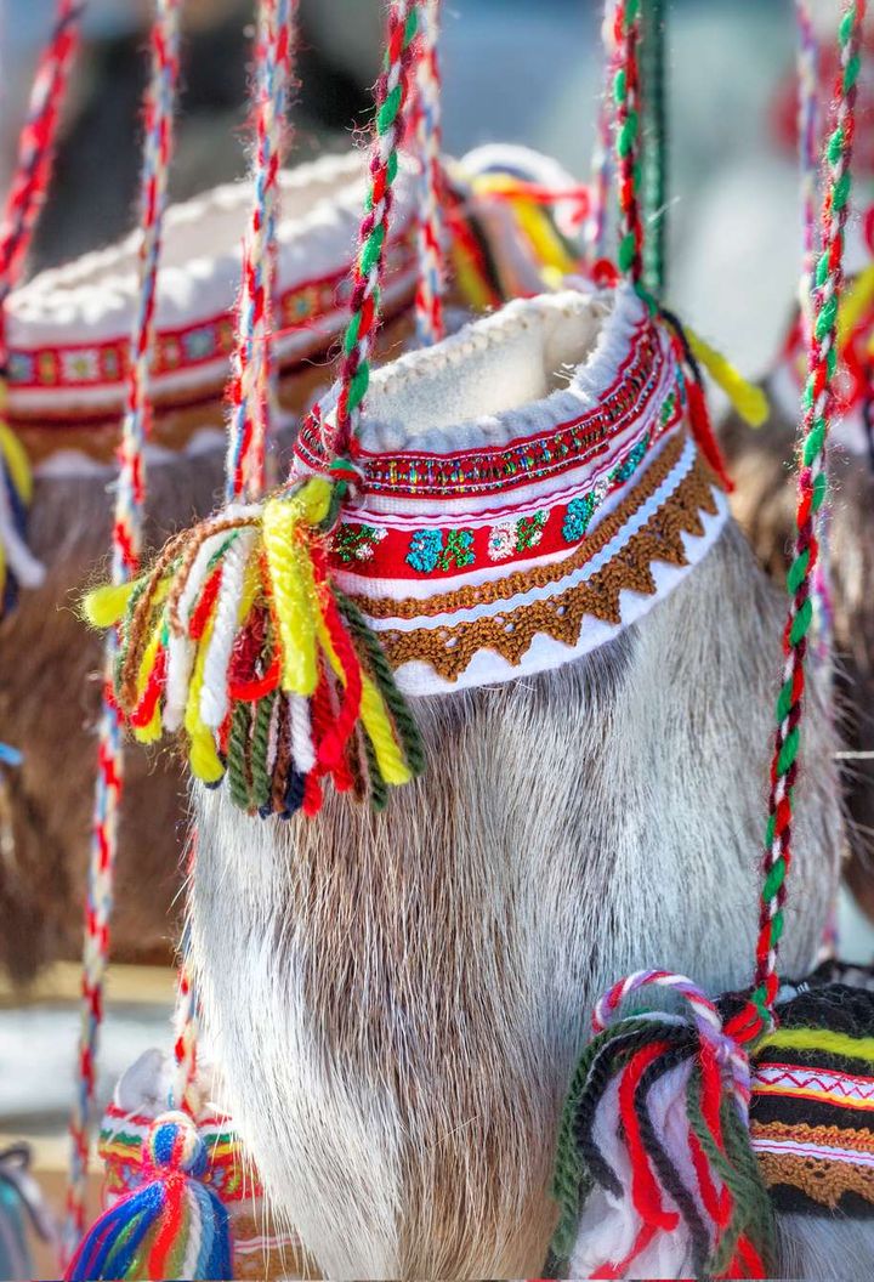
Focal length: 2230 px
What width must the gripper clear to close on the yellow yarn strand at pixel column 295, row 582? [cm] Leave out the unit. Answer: 1.0
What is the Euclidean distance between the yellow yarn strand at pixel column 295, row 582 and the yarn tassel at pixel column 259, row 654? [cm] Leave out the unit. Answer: 2.2
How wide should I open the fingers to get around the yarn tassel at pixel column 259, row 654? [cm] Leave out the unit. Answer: 8.9
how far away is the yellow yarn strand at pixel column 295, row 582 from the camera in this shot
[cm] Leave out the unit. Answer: 58.6
